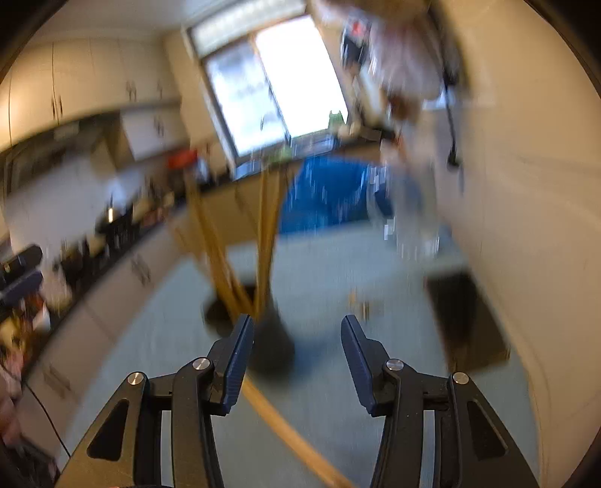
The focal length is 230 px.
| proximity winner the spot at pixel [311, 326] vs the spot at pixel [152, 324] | The spot at pixel [311, 326]. |
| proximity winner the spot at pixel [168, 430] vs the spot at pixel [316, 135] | The spot at pixel [168, 430]. |
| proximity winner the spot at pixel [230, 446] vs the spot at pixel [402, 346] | The spot at pixel [230, 446]. |
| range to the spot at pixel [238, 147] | 2.01m. |
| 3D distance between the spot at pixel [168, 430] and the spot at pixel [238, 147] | 2.27m. |
